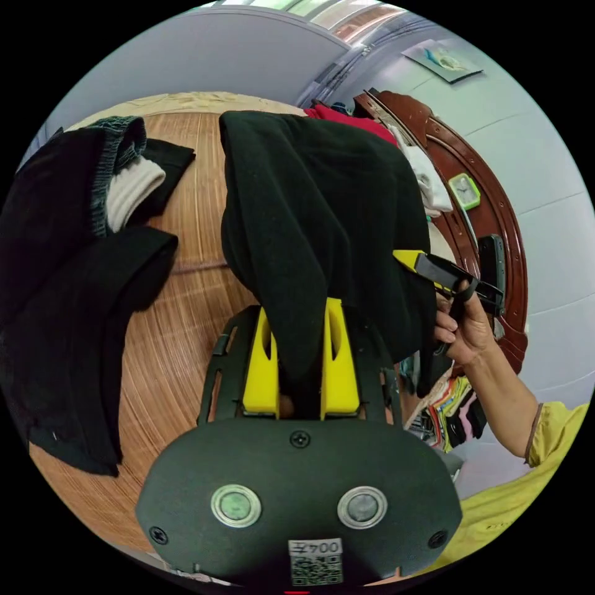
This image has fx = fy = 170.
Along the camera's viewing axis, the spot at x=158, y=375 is 22 cm out.
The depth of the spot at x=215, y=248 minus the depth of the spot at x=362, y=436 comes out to 25 cm.
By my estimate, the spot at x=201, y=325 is 27 cm from the camera.
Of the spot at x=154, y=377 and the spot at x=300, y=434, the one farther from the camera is the spot at x=154, y=377.
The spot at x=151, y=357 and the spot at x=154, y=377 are 3 cm apart.
